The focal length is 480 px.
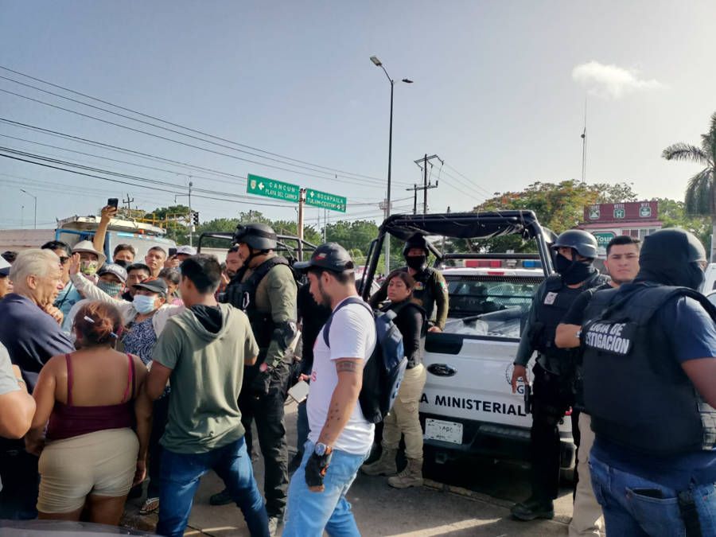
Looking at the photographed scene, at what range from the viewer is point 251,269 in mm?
3570

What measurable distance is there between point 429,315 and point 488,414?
3.42 ft

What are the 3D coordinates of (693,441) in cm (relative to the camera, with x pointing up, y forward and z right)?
(-58, 161, 112)

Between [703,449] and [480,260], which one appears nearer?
[703,449]

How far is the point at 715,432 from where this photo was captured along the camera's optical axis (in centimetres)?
164

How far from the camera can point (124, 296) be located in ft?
14.9

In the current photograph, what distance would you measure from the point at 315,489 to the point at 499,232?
3.05 meters

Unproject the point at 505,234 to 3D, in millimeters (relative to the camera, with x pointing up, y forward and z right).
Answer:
(313, 4391, 1348)

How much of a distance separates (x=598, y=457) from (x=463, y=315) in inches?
104

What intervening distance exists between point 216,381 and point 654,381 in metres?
1.96

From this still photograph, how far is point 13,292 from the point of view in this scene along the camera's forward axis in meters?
2.56

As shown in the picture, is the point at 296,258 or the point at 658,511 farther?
the point at 296,258

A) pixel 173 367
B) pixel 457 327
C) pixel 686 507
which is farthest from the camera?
pixel 457 327

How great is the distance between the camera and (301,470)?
1.99 metres

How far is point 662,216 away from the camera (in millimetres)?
57656

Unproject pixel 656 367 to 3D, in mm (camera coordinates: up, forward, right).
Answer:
(-342, 1665, 1035)

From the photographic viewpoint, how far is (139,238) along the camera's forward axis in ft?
46.5

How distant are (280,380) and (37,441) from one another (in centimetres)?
143

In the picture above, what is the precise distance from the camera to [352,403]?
1.95m

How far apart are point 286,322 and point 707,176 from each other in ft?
111

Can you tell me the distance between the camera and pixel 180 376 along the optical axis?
242 centimetres

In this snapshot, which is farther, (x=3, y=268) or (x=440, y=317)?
(x=440, y=317)

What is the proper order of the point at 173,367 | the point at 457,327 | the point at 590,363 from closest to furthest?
the point at 590,363, the point at 173,367, the point at 457,327
